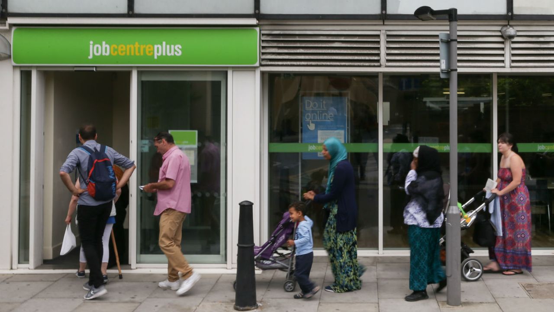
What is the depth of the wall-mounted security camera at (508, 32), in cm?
864.1
